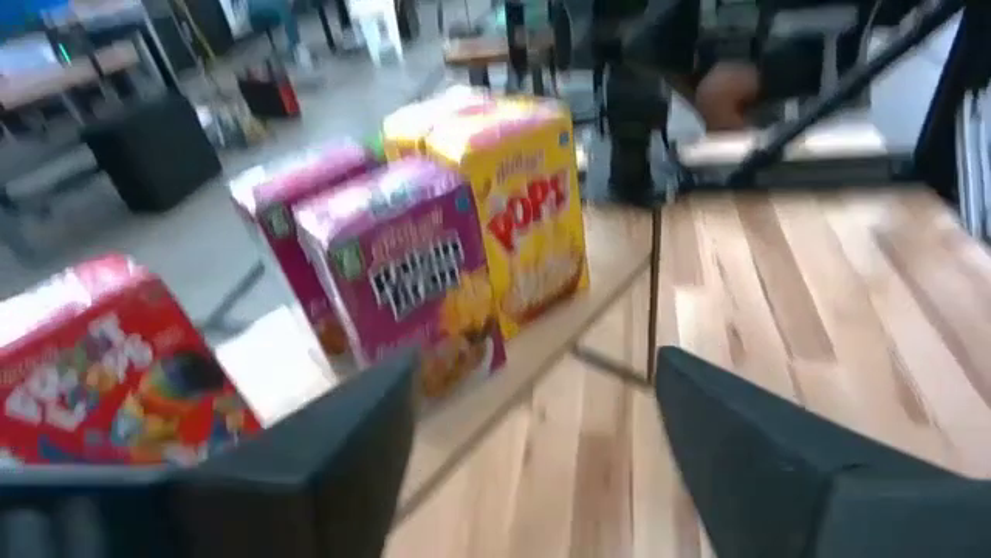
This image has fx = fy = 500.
- Q: how far are the fingertips from the magenta Raisin Bran box at column 390, row 230? Use cm. No need to be exact.
- 12 centimetres
- What vertical offset, in the gripper frame, lies between the red box at column 118, row 392 and the gripper's approach axis? Use cm. No need to be exact.
- Down: 6 centimetres
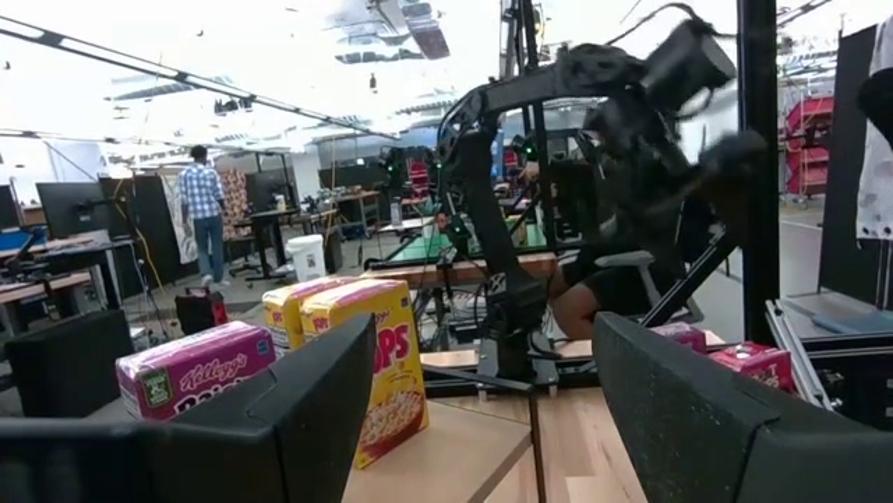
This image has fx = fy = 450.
- Q: how far are the fingertips from the magenta box at column 172, row 376? Use cm. No need to be exact.
- 20 centimetres
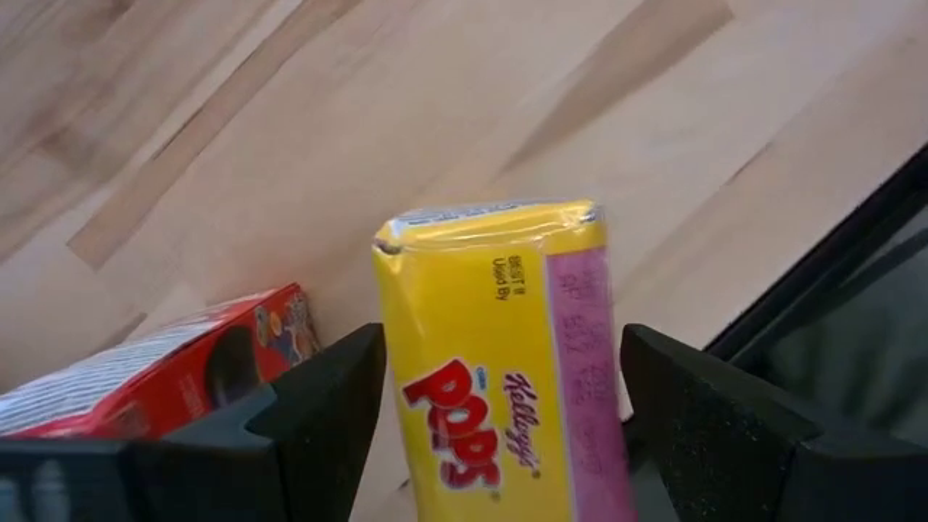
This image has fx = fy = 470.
- Q: how far are the fingertips from the red box at column 155, row 382? Use cm. No need to be exact.
- 8 centimetres
